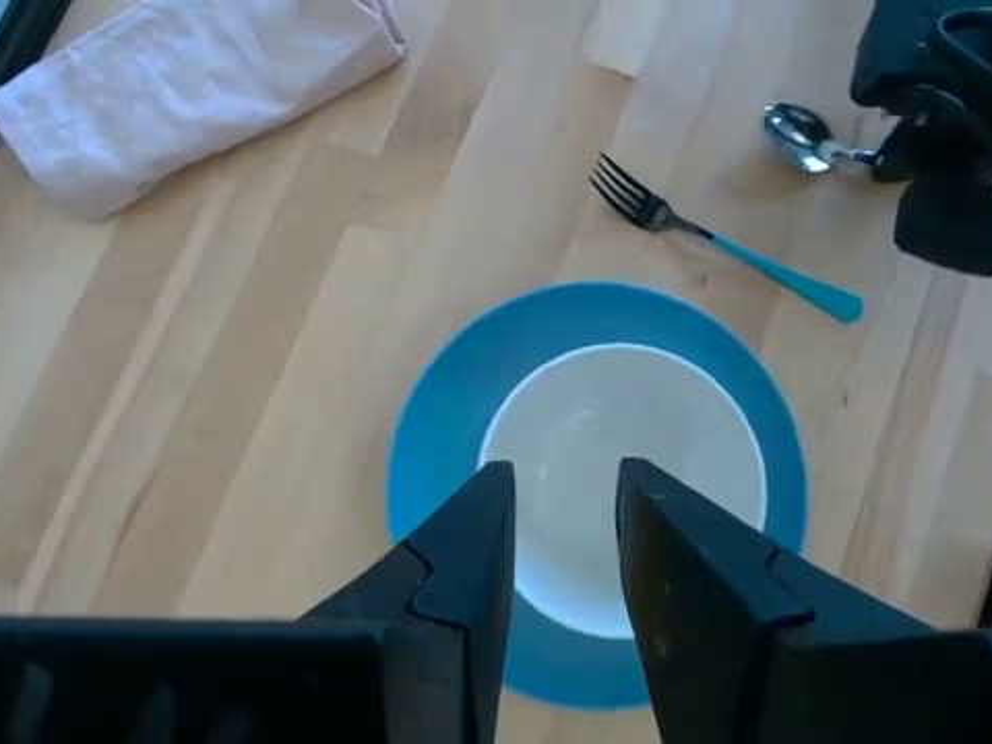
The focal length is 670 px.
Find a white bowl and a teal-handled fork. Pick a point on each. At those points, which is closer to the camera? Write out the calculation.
White bowl: at (618, 401), depth ≈ 40.1 cm
Teal-handled fork: at (645, 209), depth ≈ 45.3 cm
Compare the depths: 40.1 < 45.3
Answer: white bowl
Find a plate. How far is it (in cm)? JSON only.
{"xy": [573, 668], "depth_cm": 39.4}
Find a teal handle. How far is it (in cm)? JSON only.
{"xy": [829, 298], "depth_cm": 45.0}
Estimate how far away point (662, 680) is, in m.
0.080
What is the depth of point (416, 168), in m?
0.456
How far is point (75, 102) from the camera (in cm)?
42.6
